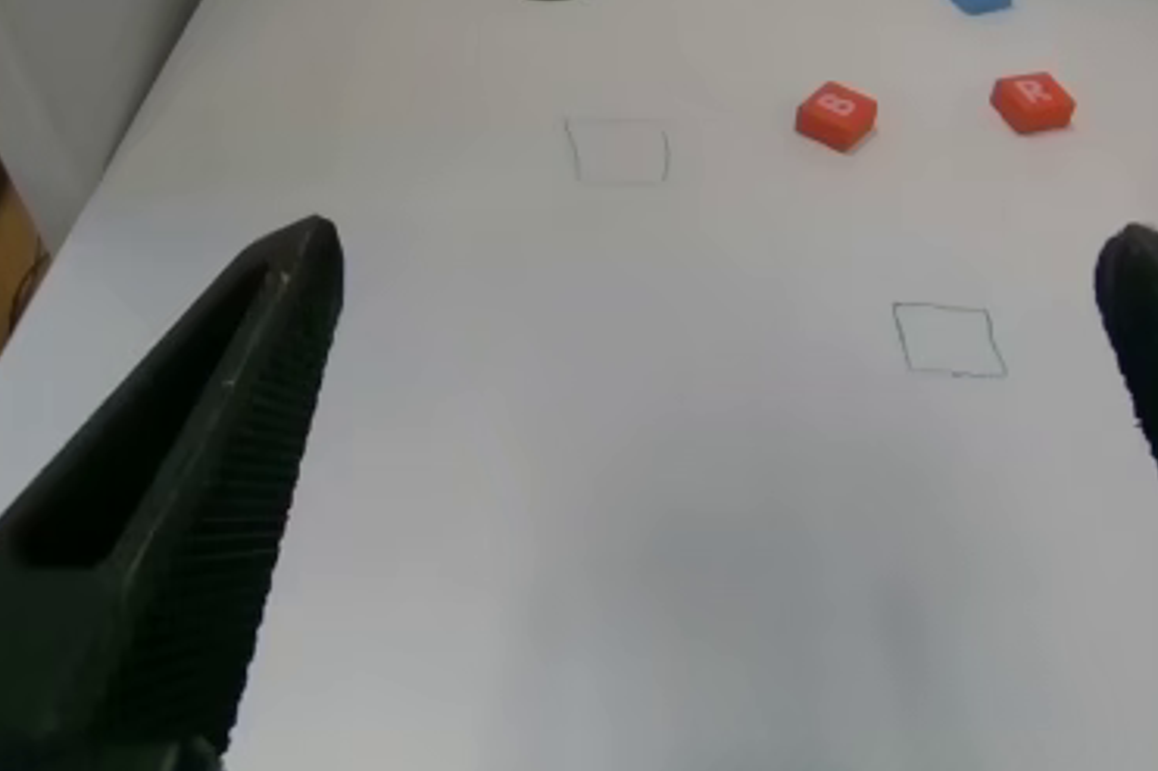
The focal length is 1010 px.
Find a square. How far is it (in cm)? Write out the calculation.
Location: (941, 329)
Opposite edges: (900, 340), (994, 340)
Size in the image = 994 − 900 = 94 px
Real size ≈ 3.9 cm
Distance from the camera = focal length × real size / size in the image = 1010 × 3.9 / 94 = 41.9 cm
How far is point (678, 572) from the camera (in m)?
0.337
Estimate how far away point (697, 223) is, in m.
0.460
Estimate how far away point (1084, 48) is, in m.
0.573
